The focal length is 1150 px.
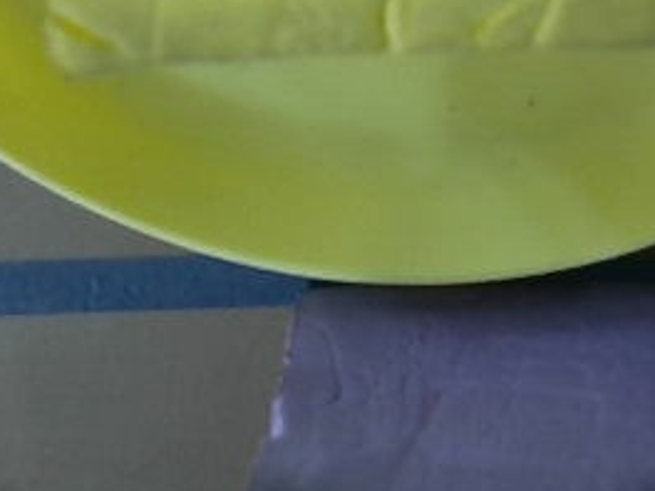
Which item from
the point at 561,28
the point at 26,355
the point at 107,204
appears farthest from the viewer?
the point at 26,355

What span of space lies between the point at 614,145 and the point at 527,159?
1.3 centimetres

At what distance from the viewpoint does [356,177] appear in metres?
0.173

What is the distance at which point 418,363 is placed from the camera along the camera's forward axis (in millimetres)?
167

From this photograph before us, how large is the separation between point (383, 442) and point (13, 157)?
0.064 meters

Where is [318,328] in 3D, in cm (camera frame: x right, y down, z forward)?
(-0.1, 1.3, 17.7)

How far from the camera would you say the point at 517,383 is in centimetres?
16.2

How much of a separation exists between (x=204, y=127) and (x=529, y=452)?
0.067 meters

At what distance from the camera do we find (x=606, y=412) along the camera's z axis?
0.155m

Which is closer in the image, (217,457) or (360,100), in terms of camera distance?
(360,100)

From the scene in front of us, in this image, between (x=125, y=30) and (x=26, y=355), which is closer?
(x=125, y=30)

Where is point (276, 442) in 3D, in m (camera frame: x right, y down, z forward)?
(-0.007, 0.026, 0.156)

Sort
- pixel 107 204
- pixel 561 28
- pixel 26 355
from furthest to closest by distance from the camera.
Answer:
1. pixel 26 355
2. pixel 107 204
3. pixel 561 28

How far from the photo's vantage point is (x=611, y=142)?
6.53 inches

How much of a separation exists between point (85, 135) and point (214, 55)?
6.1 cm

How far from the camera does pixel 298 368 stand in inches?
6.68

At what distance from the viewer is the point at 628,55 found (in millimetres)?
163

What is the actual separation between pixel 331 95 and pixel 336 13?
0.206 feet

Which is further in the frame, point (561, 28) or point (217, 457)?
point (217, 457)

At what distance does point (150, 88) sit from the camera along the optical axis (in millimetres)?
174

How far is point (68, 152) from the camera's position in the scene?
0.166 metres

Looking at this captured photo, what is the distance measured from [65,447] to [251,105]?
0.077 metres

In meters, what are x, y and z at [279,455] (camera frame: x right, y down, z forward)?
(-0.006, 0.028, 0.153)
